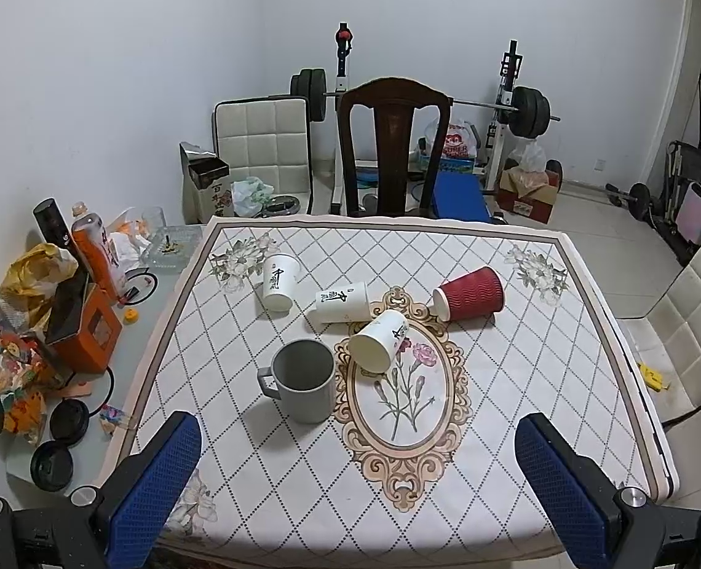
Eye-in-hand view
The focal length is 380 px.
Query: Which one is farther, camera-wise: the surface at (x=555, y=184) or the surface at (x=406, y=223)?
1: the surface at (x=555, y=184)
2: the surface at (x=406, y=223)
Result: 1
Query: Checking: how far is the surface at (x=598, y=243) from my camera right now?
1: 6.9 feet
2: 13.4 feet
Result: 1
Query: Please report the distance between the lens and the surface at (x=561, y=91).
1: 3.5 feet
2: 6.9 feet
Result: 2
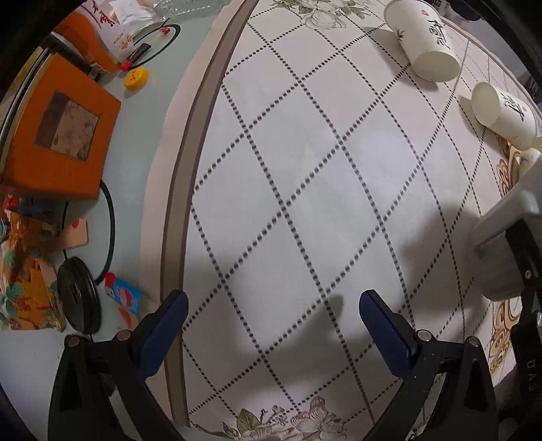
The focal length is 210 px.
Query: Checking: how far is the surface at (x=116, y=198) from my camera right now?
1: 1.9 feet
2: 0.5 feet
3: 0.3 feet
4: 1.0 feet
Result: 2
Query: Please report the distance between the lens and the surface at (x=100, y=212).
1: 0.5 feet
2: 1.0 feet
Result: 1
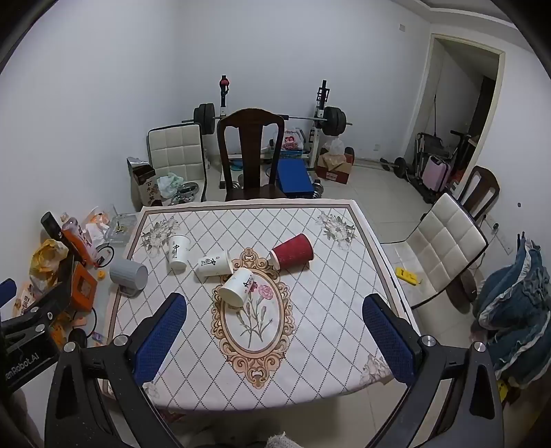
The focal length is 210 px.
Query: Checking: how far is the surface at (x=261, y=288) from my camera right now?
1: 1.3 feet
2: 1.9 feet
3: 2.8 feet
4: 4.1 feet
Result: 2
Query: Please report the distance between the lens and the surface at (x=200, y=256).
1: 2.1 feet
2: 1.1 feet
Result: 1
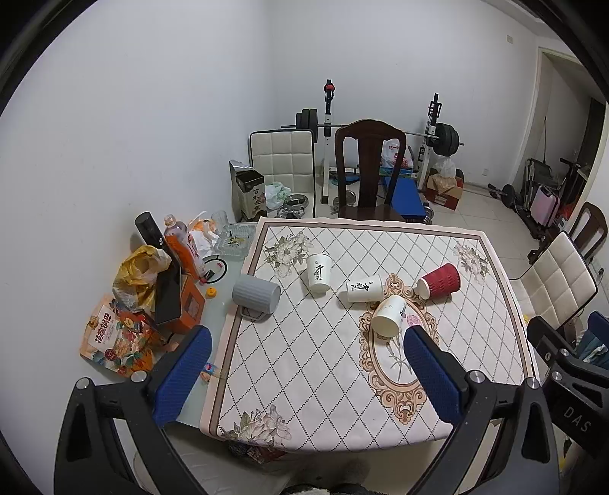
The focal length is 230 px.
Query: Checking: how far is the surface at (x=338, y=420) from my camera right now?
1: 4.1 feet
2: 0.8 feet
3: 2.3 feet
4: 1.3 feet
Result: 4
Query: Please report the distance between the lens and the surface at (x=391, y=350).
1: 3.4 feet
2: 1.7 feet
3: 2.4 feet
Result: 2
